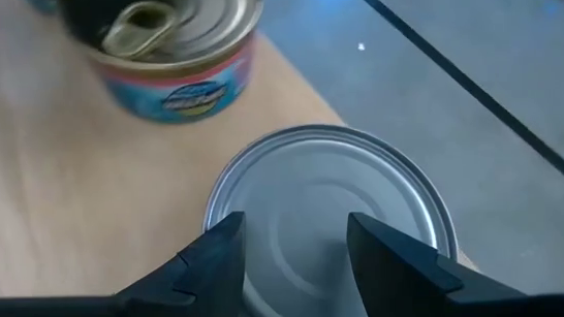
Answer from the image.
(1) Work out which of point <504, 276> and the silver tin located at <335, 230> is closer to the camera.
Solution: The silver tin located at <335, 230>
(2) Give the depth of point <331, 310> relative to the camera.
Solution: 101 mm
(3) What is the Euclidean distance between the silver tin located at <335, 230> and point <338, 149>?
Solution: 29 mm
(4) From where this photo was taken, how far away is point <492, 126>?
Solution: 1489 mm
